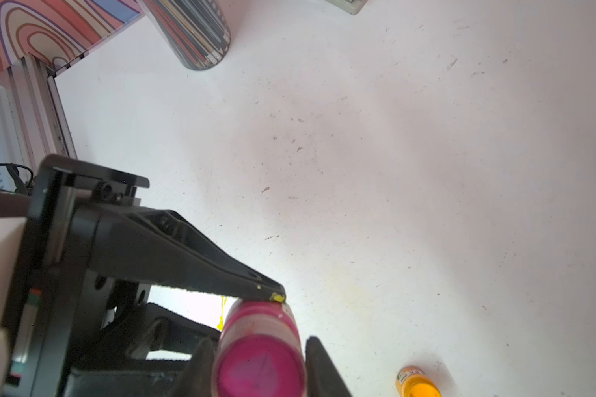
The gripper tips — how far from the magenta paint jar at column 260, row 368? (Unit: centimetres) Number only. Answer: 1.4
